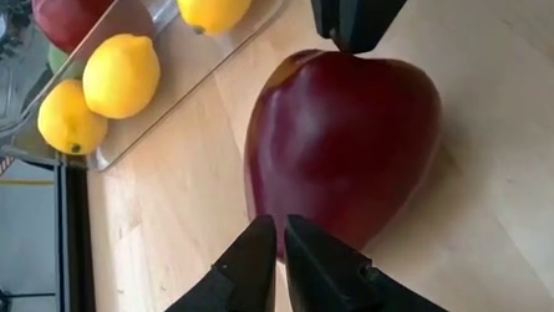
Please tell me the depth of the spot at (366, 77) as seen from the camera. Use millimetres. Roughly 136 mm
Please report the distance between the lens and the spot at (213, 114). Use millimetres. Roughly 264 mm
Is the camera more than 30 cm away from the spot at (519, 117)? No
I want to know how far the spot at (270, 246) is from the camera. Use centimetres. Roughly 8.1 cm
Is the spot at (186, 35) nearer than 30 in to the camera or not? Yes
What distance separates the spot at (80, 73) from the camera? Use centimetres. Roughly 28.7 cm
